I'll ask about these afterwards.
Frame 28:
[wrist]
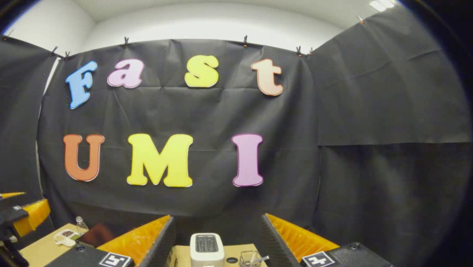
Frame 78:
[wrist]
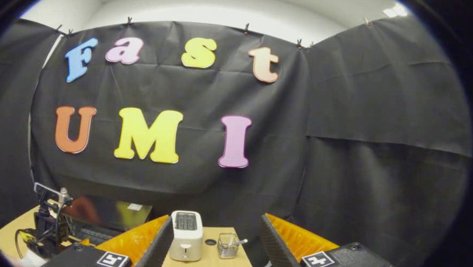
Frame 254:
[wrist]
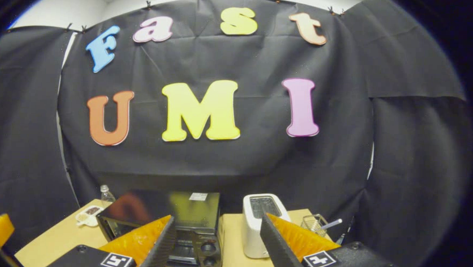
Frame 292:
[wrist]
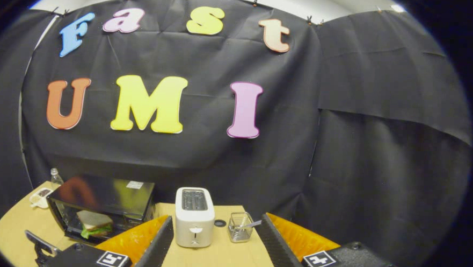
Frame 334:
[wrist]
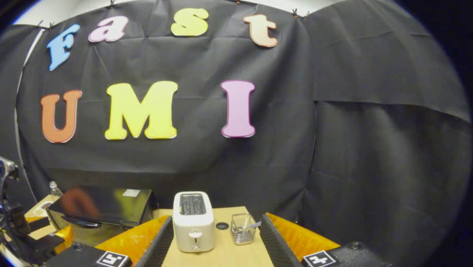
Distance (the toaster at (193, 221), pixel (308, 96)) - 83.3cm
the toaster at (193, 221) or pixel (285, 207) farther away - pixel (285, 207)
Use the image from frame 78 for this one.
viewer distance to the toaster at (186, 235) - 45.0cm
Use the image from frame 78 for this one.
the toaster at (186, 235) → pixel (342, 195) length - 68.3cm
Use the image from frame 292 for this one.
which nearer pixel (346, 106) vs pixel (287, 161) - pixel (346, 106)
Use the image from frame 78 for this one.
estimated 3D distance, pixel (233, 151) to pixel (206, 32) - 85.0cm
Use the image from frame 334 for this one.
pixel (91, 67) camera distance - 57.8cm
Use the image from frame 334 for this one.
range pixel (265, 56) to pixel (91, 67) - 89.5cm
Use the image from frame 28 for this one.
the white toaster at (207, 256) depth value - 42.1cm
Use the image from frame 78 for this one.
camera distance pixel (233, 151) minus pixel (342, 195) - 24.3cm
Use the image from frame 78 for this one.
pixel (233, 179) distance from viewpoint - 87.4cm
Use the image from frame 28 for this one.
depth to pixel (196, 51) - 94.0cm
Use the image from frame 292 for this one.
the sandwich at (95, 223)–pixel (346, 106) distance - 116.4cm
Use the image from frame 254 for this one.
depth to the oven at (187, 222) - 34.5cm
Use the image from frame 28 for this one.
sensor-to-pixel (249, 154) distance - 87.3cm
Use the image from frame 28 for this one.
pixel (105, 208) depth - 61.0cm
